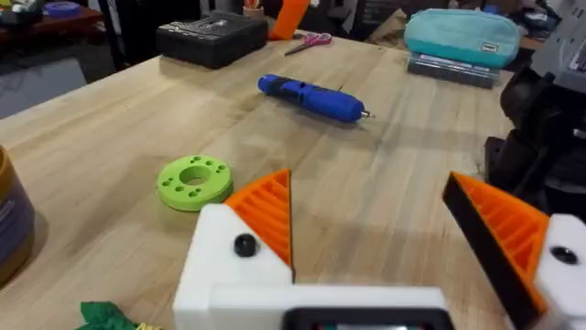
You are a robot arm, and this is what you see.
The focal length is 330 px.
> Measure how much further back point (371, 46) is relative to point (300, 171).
approximately 45.7 centimetres
